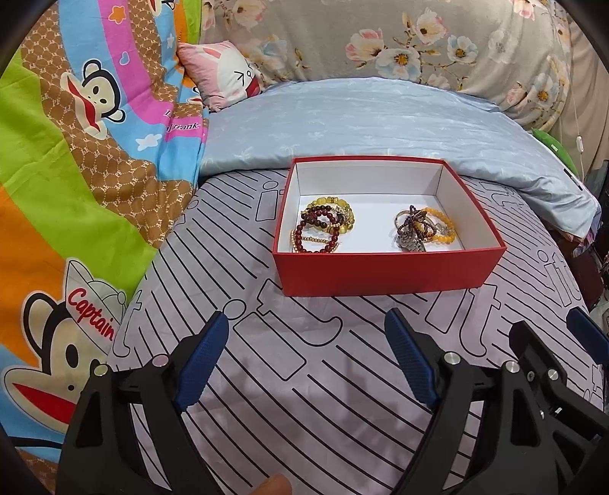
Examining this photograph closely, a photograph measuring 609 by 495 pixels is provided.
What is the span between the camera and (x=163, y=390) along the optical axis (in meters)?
0.051

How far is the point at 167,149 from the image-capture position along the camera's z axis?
0.430m

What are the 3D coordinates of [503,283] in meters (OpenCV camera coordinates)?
(0.244, 0.045, 0.208)

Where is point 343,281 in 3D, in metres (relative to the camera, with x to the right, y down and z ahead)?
(0.036, 0.032, 0.212)

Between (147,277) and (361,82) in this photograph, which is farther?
(361,82)

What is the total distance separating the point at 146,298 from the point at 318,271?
222mm

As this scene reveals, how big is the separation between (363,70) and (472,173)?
0.849 m

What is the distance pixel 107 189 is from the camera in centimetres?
27.4

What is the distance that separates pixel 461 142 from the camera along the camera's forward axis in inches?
16.62

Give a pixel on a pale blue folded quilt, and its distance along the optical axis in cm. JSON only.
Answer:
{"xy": [381, 125], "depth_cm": 47.5}

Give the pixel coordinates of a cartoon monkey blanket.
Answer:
(75, 171)

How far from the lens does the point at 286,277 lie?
211 millimetres

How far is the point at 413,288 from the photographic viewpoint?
215 millimetres

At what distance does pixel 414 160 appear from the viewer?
298 mm

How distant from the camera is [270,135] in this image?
0.464 metres

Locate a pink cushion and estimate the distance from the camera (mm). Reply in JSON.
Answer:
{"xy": [224, 74], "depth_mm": 683}

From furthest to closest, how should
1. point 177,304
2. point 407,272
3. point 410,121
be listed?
1. point 410,121
2. point 177,304
3. point 407,272

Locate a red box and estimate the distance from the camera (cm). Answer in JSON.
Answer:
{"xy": [384, 272], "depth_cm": 19.7}

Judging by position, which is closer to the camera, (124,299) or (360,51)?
(124,299)

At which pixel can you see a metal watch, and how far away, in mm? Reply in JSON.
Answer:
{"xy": [410, 240], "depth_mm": 254}

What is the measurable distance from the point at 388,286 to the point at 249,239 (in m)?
0.182

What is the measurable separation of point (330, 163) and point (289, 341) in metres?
0.240
